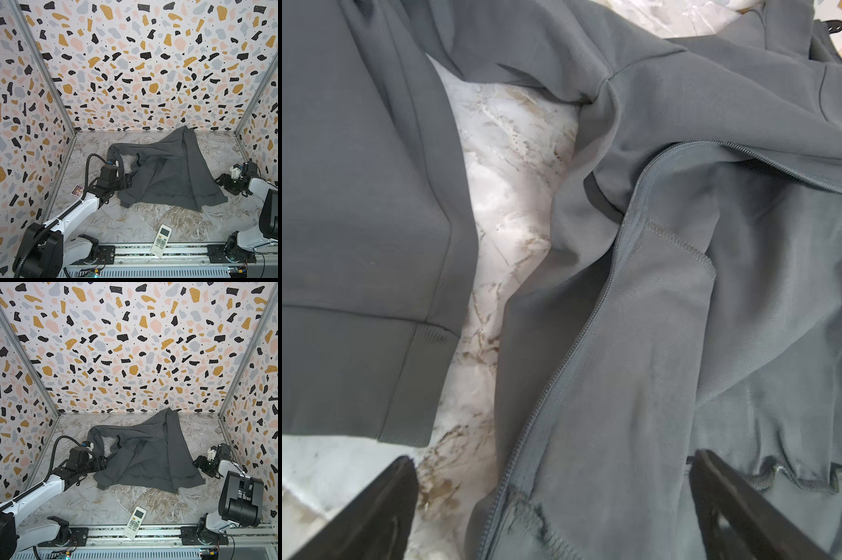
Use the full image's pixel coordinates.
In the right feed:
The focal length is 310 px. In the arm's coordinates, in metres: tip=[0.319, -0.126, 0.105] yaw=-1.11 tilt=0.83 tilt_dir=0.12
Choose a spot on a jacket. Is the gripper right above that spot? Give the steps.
Jacket: pixel (741, 340)
Spot straight below the gripper: (497, 443)
Offset right in the image ~ 0.163 m
Offset up in the image ~ 0.056 m
Image right, in the arm's axes = (cos(yaw), sin(yaw)) = (cos(-1.11), sin(-1.11)) = (0.445, -0.896)
Image up, in the arm's axes = (-sin(yaw), cos(yaw)) = (0.896, 0.445)
Move = offset right * image right + offset up * image up = 0.163 * (0.445, -0.896) + 0.056 * (0.896, 0.445) = (0.123, -0.121) m
Goal = tip + move = (0.319, -0.126) + (0.123, -0.121) = (0.442, -0.247) m
Length of the move = sqrt(0.123**2 + (-0.121)**2) = 0.173 m
Lined up (within 0.02 m)? 0.173 >= 0.02, so no
